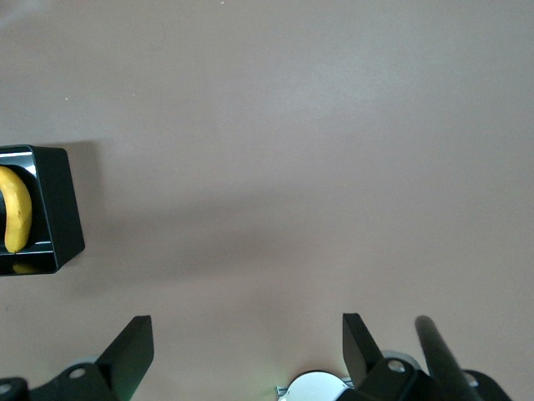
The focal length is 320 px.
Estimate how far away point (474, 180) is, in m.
0.63
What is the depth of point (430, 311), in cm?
68.8
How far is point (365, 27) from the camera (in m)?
0.58
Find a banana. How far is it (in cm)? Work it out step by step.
Position in the image: (17, 200)
Edge pixels: (14, 171), (20, 250)
Span in the image = sqrt((20 - 14)**2 + (250 - 171)**2) = 79 px
Real span ~ 16.4 cm
Distance = focal length * real span / span in the image = 320 * 16.4 / 79 = 66.4 cm
